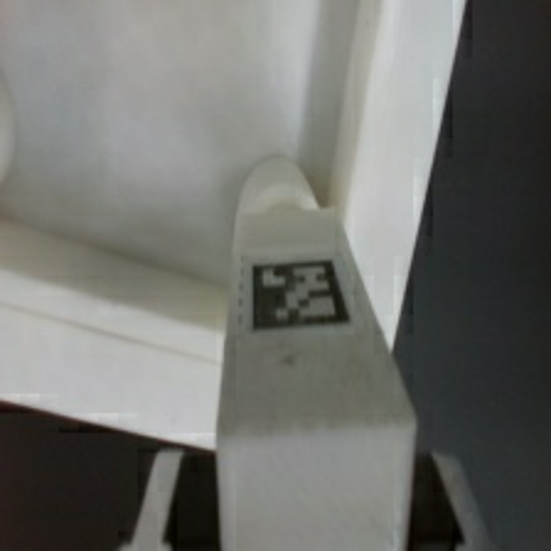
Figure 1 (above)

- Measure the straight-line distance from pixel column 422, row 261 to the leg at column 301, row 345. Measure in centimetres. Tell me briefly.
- Around 11.3 cm.
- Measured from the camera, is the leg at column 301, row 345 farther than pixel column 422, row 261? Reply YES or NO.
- NO.
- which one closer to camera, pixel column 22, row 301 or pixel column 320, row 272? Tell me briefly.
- Pretty sure it's pixel column 320, row 272.
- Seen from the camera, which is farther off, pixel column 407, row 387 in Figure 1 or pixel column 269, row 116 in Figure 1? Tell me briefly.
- pixel column 407, row 387 in Figure 1
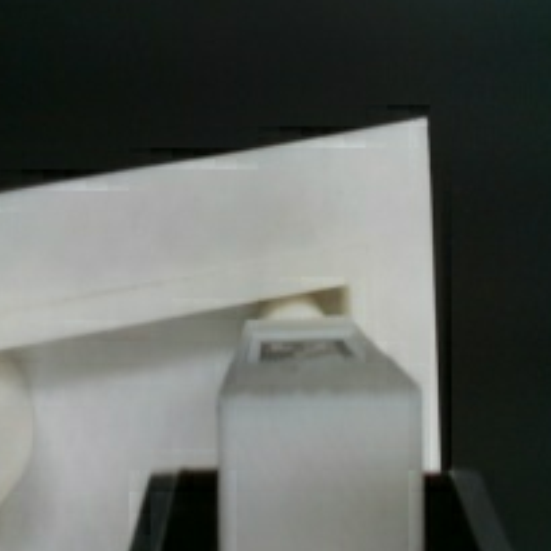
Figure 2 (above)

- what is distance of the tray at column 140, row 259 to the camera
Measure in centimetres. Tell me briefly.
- It's 12.9 cm away.
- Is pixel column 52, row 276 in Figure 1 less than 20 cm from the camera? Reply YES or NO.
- YES.
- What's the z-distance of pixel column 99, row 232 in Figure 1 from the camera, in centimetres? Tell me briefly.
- Looks like 14.9 cm.
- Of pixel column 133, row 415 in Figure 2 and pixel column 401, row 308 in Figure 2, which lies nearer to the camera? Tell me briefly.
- Pixel column 401, row 308 in Figure 2 is the nearer one.
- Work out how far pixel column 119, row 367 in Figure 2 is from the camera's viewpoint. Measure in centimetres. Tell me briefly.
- 15.8 cm.
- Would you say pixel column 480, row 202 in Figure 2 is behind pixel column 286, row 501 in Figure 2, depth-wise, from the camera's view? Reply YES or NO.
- YES.
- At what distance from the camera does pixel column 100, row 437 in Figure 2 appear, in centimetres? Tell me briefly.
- It's about 16.0 cm away.
